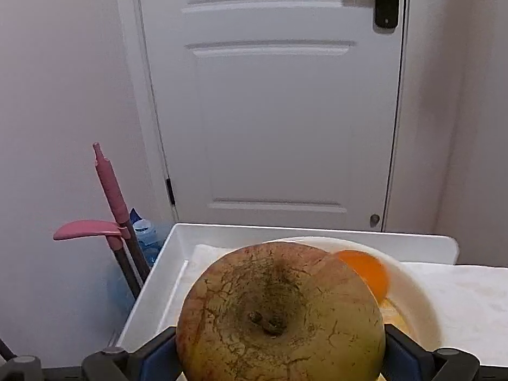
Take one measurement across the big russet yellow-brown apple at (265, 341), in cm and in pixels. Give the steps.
Actual span ≈ 6.6 cm
Endpoints: (176, 341), (385, 341)
Span in pixels = 385 − 176 = 209 px
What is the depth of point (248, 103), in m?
1.171
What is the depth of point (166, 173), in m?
1.352
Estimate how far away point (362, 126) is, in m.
1.182
